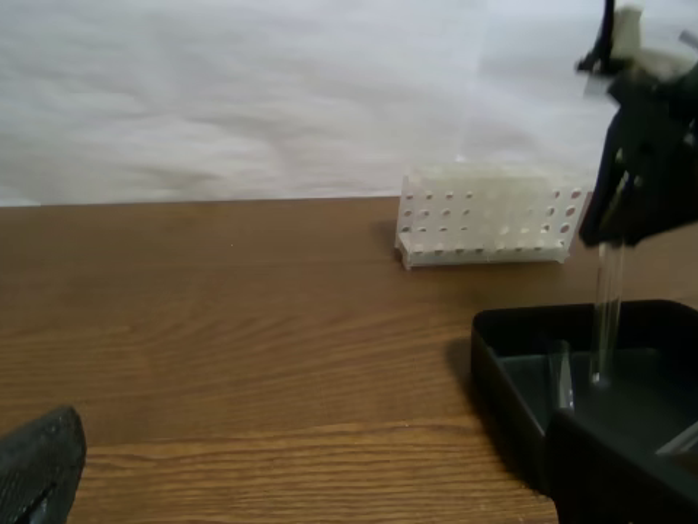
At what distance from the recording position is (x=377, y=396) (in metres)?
0.335

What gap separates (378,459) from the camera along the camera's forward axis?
0.290 metres

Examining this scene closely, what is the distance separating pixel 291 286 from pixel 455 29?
0.364m

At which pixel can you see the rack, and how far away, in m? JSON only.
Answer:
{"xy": [490, 219], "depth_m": 0.476}

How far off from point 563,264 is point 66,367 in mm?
484

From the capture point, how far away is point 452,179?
1.497ft

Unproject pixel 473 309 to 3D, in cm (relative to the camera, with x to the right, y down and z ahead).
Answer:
(11.2, 4.3, 43.9)

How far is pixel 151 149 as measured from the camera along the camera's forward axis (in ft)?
1.867

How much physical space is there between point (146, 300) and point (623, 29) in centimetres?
41.1

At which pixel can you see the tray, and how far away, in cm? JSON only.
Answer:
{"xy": [509, 393], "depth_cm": 29.9}

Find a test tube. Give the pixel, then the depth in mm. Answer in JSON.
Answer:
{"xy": [607, 312], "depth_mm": 372}

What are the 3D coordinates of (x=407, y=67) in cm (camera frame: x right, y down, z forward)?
(7.0, -23.5, 57.6)

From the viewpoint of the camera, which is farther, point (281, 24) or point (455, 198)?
point (281, 24)

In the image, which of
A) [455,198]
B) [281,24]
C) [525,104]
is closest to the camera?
[455,198]

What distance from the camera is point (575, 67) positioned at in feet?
2.014

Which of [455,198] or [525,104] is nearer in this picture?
[455,198]

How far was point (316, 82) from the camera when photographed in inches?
22.23

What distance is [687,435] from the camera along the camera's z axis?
324mm

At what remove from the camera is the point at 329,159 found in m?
0.618

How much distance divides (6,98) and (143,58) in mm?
166
